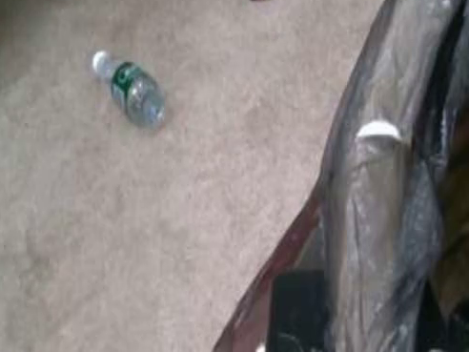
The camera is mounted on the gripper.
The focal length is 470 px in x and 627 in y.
So how far away from us is the bottle at pixel (x=137, y=95) in this picture (cm)?
Answer:
The depth is 71.9cm.
Whats the length of the bottle at pixel (x=137, y=95)
In cm, please.
Answer:
16.0cm end to end.
